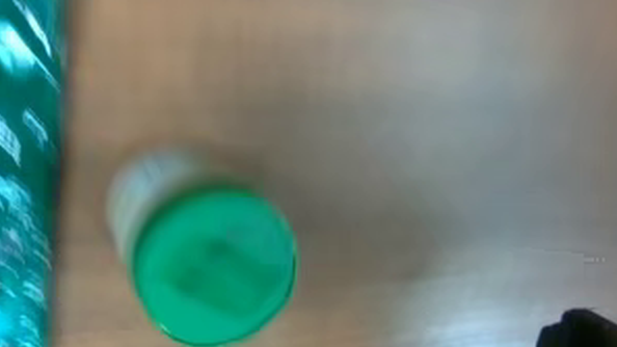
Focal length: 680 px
I'd like to know how much farther the spot at 453,312 is than the spot at 291,50 from where the camera is.
A) 8.0 cm
B) 23.6 cm
C) 16.4 cm
D) 11.5 cm
=> A)
Depth to the spot at 19,169, please.
A) 31.2 cm
B) 54.8 cm
=> A)
For the log: distance between the spot at 42,134 and the spot at 453,312?
A) 15.2 cm
B) 8.7 cm
C) 26.8 cm
D) 47.2 cm
=> C)
